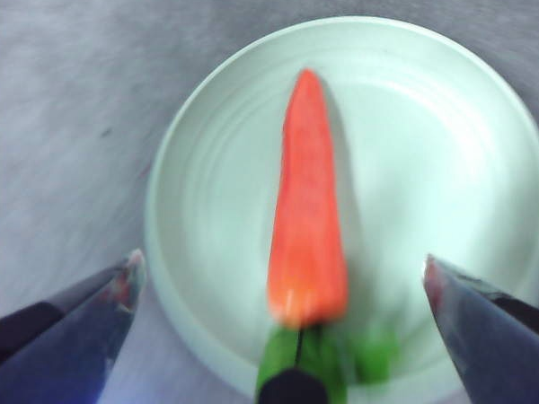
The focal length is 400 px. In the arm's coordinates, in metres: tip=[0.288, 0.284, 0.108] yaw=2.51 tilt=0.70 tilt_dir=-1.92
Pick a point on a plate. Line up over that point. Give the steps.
Plate: at (441, 153)
Where the gripper would land: (310, 277)
Offset right in the image: about 0.064 m
Offset up in the image: about 0.065 m
Image right, in the arm's axes = (cos(yaw), sin(yaw)) = (cos(2.51), sin(2.51)) = (-0.807, 0.590)
Image up, in the arm's axes = (-sin(yaw), cos(yaw)) = (-0.590, -0.807)
Move = offset right * image right + offset up * image up = 0.064 * (-0.807, 0.590) + 0.065 * (-0.590, -0.807) = (-0.090, -0.015) m
Target = tip + move = (0.288, 0.284) + (-0.090, -0.015) = (0.198, 0.269) m
Distance to move = sqrt((-0.090)^2 + (-0.015)^2) = 0.091 m
Lined up to begin with (within 0.02 m)? 0.091 >= 0.02, so no
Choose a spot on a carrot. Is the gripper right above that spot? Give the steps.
Carrot: at (306, 215)
Where the gripper would land: (310, 277)
Offset right in the image: about -0.002 m
Offset up in the image: about 0.028 m
Image right, in the arm's axes = (cos(yaw), sin(yaw)) = (cos(2.51), sin(2.51)) = (-0.807, 0.590)
Image up, in the arm's axes = (-sin(yaw), cos(yaw)) = (-0.590, -0.807)
Move = offset right * image right + offset up * image up = -0.002 * (-0.807, 0.590) + 0.028 * (-0.590, -0.807) = (-0.015, -0.024) m
Target = tip + move = (0.288, 0.284) + (-0.015, -0.024) = (0.273, 0.260) m
Distance to move = sqrt((-0.015)^2 + (-0.024)^2) = 0.028 m
Lined up (within 0.02 m)? 0.028 >= 0.02, so no
